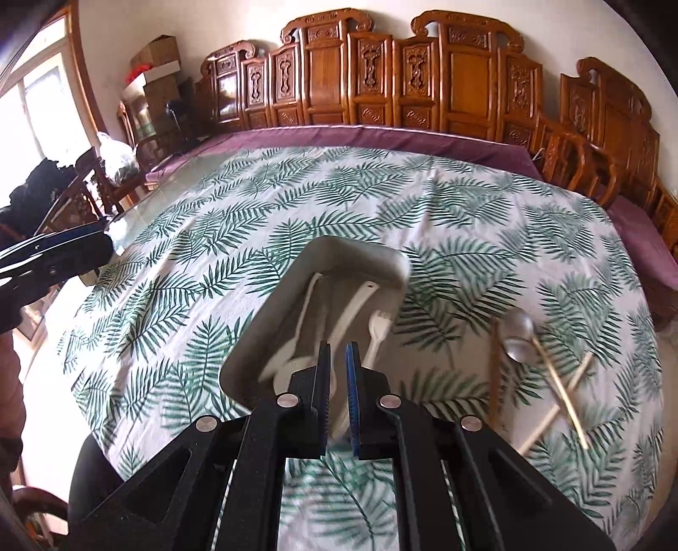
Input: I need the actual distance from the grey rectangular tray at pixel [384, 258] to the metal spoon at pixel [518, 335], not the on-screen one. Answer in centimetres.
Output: 18.1 centimetres
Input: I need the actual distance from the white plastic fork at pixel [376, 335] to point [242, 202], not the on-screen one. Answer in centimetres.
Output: 40.8 centimetres
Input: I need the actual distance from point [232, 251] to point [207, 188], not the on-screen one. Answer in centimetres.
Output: 32.1 centimetres
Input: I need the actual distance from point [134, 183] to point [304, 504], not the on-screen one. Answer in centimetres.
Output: 194.7 centimetres
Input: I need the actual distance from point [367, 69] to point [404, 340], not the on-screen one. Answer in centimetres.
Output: 127.4 centimetres
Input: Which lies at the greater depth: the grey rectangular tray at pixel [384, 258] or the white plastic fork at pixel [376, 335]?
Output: the grey rectangular tray
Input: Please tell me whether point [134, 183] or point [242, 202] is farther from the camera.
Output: point [134, 183]
